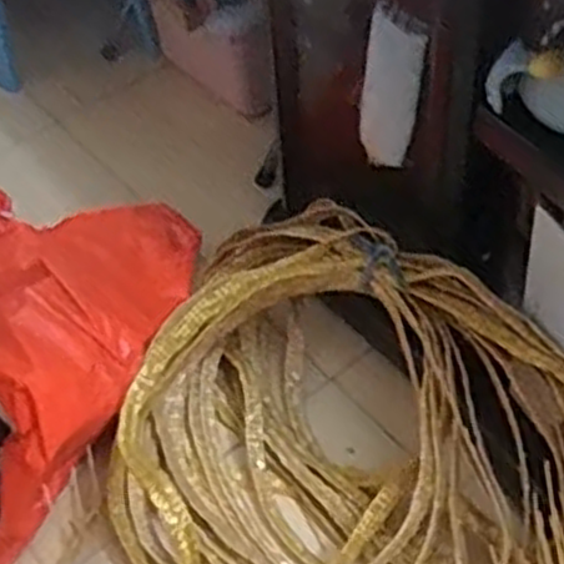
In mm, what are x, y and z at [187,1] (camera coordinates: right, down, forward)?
(-111, -330, 1073)

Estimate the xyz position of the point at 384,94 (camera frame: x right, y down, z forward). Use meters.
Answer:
(0.085, -0.155, 0.754)

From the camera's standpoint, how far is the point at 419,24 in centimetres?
71.2

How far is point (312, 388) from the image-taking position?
959 millimetres

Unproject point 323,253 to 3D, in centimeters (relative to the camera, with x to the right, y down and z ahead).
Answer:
(3.7, -2.5, 82.0)

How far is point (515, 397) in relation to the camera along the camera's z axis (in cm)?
76.5

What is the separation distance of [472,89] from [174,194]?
2.419 feet

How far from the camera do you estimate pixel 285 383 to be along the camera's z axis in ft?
3.125

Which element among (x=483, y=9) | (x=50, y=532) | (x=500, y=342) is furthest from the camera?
(x=50, y=532)

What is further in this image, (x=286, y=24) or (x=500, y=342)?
(x=286, y=24)

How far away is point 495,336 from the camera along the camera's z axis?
2.488ft

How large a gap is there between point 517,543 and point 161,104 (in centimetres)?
86.5

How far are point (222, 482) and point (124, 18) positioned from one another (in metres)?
0.702

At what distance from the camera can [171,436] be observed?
2.946ft

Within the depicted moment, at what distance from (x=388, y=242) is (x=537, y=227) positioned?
145 millimetres

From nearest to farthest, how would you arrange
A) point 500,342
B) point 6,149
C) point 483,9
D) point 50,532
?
point 483,9, point 500,342, point 50,532, point 6,149

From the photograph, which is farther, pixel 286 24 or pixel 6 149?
pixel 6 149

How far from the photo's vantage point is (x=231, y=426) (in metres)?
0.946

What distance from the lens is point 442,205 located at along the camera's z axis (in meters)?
0.784

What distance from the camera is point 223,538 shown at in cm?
84.3

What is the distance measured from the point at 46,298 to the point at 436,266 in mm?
347

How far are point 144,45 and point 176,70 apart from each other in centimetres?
6.0

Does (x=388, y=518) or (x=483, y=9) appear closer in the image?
(x=483, y=9)
